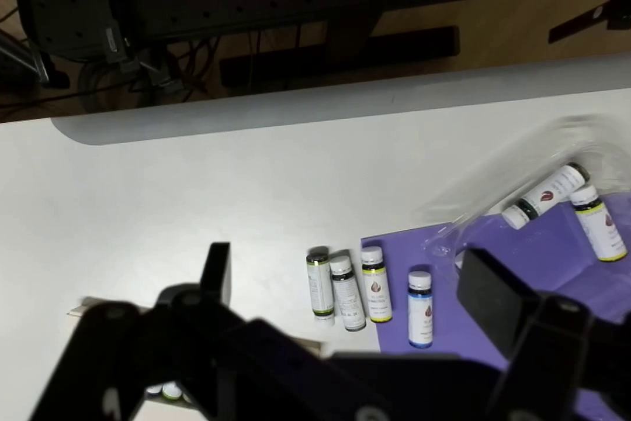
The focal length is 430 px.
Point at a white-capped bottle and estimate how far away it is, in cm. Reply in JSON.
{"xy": [373, 264], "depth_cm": 44.1}
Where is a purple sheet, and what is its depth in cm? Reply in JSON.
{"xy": [544, 252], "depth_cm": 44.2}
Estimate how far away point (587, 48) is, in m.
1.05
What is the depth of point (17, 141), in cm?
48.2
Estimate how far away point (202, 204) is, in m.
0.47
